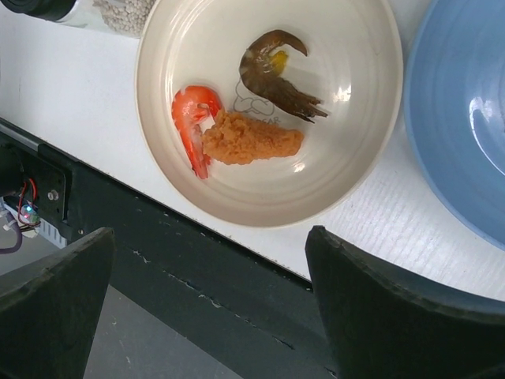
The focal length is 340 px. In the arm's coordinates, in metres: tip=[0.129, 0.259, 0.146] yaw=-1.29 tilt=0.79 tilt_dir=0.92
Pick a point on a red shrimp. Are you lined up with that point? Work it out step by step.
Red shrimp: pixel (195, 104)
Going straight down, the gripper lands at: (299, 177)
Error right in the image ≈ -0.088 m
Error up in the image ≈ 0.052 m
Image right, in the arm's axes = (cos(yaw), sin(yaw)) = (cos(-1.29), sin(-1.29)) = (0.277, -0.961)
Image up, in the arm's axes = (-sin(yaw), cos(yaw)) = (0.961, 0.277)
Move = error right · image right + error up · image up = -0.088 · (0.277, -0.961) + 0.052 · (0.961, 0.277) = (0.026, 0.099) m
Target = tip + move = (0.129, 0.259) + (0.026, 0.099) = (0.155, 0.358) m
Length of the move = √(0.026² + 0.099²) = 0.102 m
Lined up (within 0.02 m)? 0.102 ≥ 0.02, so no
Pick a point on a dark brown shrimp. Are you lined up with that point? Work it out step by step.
Dark brown shrimp: pixel (263, 65)
Going straight down, the gripper lands at: (299, 177)
Error right in the image ≈ -0.030 m
Error up in the image ≈ 0.080 m
Image right, in the arm's axes = (cos(yaw), sin(yaw)) = (cos(-1.29), sin(-1.29)) = (0.277, -0.961)
Image up, in the arm's axes = (-sin(yaw), cos(yaw)) = (0.961, 0.277)
Move = error right · image right + error up · image up = -0.030 · (0.277, -0.961) + 0.080 · (0.961, 0.277) = (0.069, 0.051) m
Target = tip + move = (0.129, 0.259) + (0.069, 0.051) = (0.198, 0.310) m
Length of the move = √(0.069² + 0.051²) = 0.086 m
Lined up (within 0.02 m)? 0.086 ≥ 0.02, so no
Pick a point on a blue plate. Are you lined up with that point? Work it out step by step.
Blue plate: pixel (476, 75)
Going straight down, the gripper lands at: (299, 177)
Error right in the image ≈ 0.095 m
Error up in the image ≈ 0.070 m
Image right, in the arm's axes = (cos(yaw), sin(yaw)) = (cos(-1.29), sin(-1.29)) = (0.277, -0.961)
Image up, in the arm's axes = (-sin(yaw), cos(yaw)) = (0.961, 0.277)
Move = error right · image right + error up · image up = 0.095 · (0.277, -0.961) + 0.070 · (0.961, 0.277) = (0.094, -0.072) m
Target = tip + move = (0.129, 0.259) + (0.094, -0.072) = (0.223, 0.187) m
Length of the move = √(0.094² + (-0.072)²) = 0.118 m
Lined up (within 0.02 m)? 0.118 ≥ 0.02, so no
